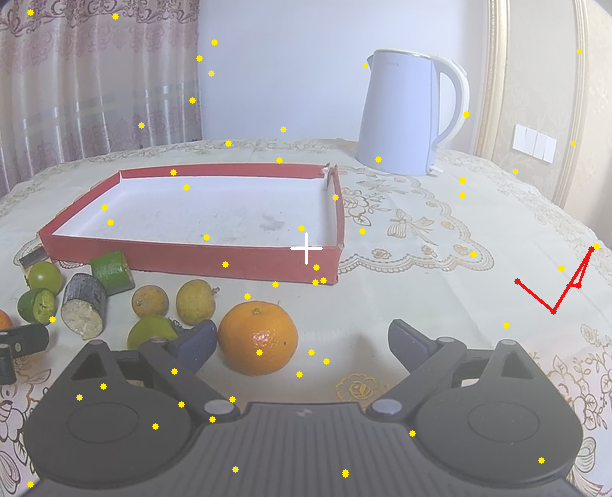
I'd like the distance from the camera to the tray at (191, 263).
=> It's about 0.20 m away.
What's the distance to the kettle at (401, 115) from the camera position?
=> The depth is 0.42 m.
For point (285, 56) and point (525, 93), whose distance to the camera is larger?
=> point (285, 56)
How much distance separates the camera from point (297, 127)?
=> It's about 1.08 m away.
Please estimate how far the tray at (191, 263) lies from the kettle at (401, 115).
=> The distance is about 0.40 m.
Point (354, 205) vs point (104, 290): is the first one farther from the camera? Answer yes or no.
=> yes
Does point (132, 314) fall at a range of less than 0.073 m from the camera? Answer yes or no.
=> no
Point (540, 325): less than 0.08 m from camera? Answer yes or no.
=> no
